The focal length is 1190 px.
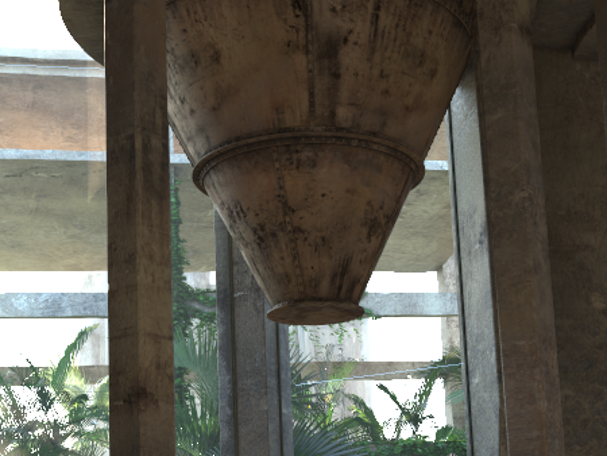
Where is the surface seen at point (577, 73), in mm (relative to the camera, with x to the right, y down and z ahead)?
(2690, -1510, 11661)

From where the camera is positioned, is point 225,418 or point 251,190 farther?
point 225,418

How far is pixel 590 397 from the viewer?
10664 mm

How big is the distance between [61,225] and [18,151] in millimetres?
4498

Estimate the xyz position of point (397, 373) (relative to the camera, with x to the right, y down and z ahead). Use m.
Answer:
(4.20, 6.52, 53.03)

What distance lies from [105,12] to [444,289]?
46883 mm

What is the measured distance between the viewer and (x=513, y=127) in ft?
29.8

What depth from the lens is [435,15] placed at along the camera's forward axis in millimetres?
9818

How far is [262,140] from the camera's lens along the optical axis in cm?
960

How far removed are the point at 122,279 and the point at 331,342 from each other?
52.2m

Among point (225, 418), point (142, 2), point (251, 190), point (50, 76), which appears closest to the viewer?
point (142, 2)

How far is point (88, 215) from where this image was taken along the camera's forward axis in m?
50.7

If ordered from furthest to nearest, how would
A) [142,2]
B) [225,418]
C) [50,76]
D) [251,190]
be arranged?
[50,76]
[225,418]
[251,190]
[142,2]

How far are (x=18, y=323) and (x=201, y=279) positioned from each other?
121 feet

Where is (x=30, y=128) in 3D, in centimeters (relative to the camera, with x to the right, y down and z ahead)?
(-1102, -391, 5064)

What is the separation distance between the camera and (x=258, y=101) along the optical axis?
9.56 meters

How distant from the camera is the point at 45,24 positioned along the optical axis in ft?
90.2

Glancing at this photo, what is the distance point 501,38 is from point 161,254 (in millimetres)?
3142

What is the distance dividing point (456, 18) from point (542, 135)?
6.21 feet

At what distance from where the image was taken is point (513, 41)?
30.4ft

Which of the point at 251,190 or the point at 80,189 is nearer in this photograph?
the point at 251,190

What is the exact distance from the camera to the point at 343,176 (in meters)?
9.63

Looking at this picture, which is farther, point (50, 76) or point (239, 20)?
point (50, 76)
